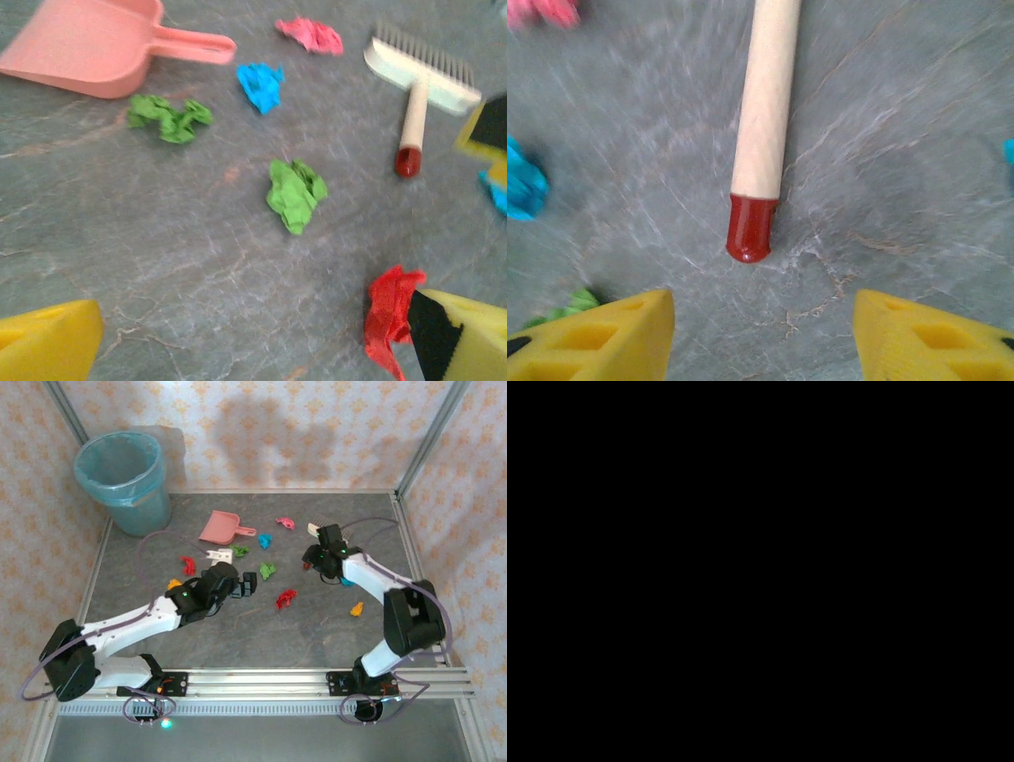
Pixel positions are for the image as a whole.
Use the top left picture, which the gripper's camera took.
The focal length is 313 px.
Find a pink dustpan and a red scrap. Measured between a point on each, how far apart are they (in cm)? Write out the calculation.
Pink dustpan: pixel (87, 43), depth ≈ 30.8 cm
Red scrap: pixel (388, 314), depth ≈ 23.1 cm
Difference across the image ≈ 35.7 cm
Depth difference = 30.8 − 23.1 = 7.7 cm
Straight-line distance = √(difference across the image² + depth difference²) = √(35.7² + 7.7²) = 36.5 cm
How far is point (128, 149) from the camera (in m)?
0.272
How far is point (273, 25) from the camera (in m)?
0.394
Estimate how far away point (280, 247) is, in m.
0.268
